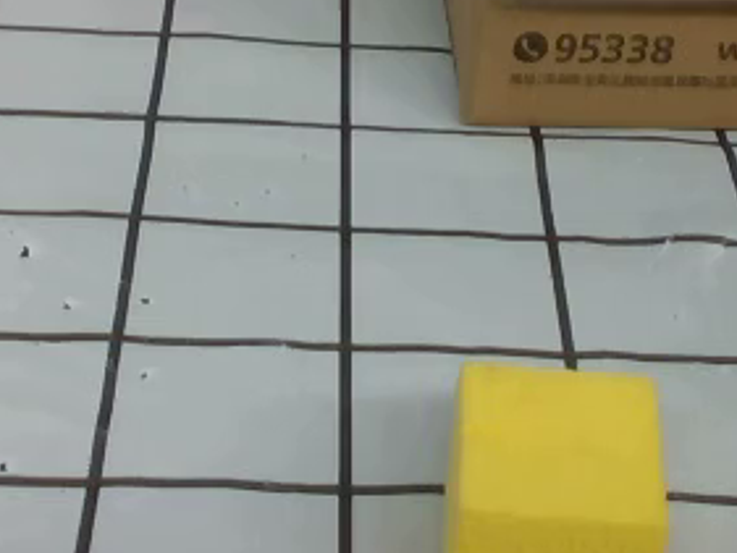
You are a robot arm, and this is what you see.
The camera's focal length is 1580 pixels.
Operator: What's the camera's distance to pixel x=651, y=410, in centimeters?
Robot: roughly 28.4 centimeters
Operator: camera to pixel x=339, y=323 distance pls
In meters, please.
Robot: roughly 0.352 meters
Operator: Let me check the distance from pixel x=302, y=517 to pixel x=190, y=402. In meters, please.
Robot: roughly 0.039 meters
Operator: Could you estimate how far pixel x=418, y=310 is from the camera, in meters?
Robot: roughly 0.357 meters
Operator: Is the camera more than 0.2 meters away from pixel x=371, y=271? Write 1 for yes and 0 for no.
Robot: 1
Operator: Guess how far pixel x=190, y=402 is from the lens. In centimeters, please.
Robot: roughly 33.1 centimeters
